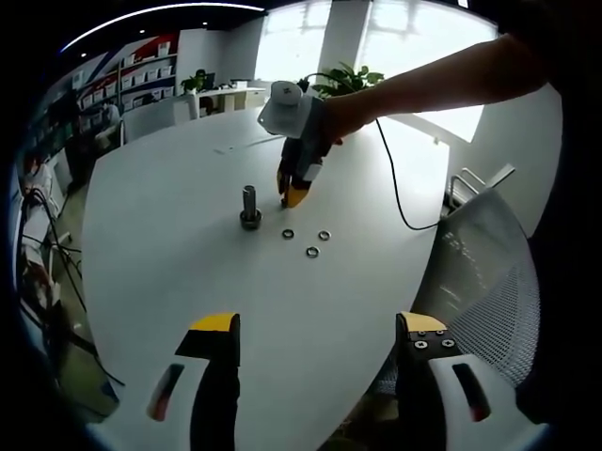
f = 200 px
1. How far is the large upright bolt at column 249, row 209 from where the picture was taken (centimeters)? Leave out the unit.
27.9
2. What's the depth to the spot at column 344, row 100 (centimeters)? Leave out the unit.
23.5
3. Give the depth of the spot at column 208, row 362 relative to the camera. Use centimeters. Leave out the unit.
6.1
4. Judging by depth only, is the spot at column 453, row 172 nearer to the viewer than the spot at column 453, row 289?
no
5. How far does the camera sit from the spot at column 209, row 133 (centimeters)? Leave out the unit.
63.1
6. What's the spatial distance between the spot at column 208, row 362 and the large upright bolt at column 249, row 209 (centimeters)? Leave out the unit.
23.8
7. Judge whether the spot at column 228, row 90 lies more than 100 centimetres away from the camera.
yes
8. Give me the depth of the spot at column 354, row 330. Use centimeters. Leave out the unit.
20.8
